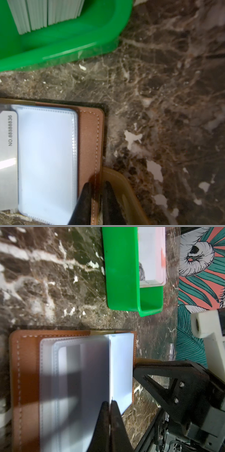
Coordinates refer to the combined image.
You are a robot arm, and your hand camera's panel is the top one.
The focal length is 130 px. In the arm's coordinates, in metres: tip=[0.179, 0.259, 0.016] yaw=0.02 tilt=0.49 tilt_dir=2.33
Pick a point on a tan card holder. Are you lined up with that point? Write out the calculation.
Tan card holder: pixel (90, 136)
Spot straight below the gripper: (95, 188)
Offset right in the image ≈ -0.003 m
Offset up in the image ≈ 0.037 m
Image right, in the arm's axes = (cos(yaw), sin(yaw)) = (cos(0.02), sin(0.02)) = (1.000, 0.020)
Image up, in the arm's axes = (-sin(yaw), cos(yaw)) = (-0.020, 1.000)
Move = offset right × image right + offset up × image up = -0.003 × (1.000, 0.020) + 0.037 × (-0.020, 1.000) = (-0.004, 0.037) m
Target = tip + move = (0.179, 0.259) + (-0.004, 0.037) = (0.175, 0.296) m
Distance to move = √((-0.004)² + 0.037²) = 0.037 m
Lined up (within 0.02 m)? 0.037 ≥ 0.02, so no
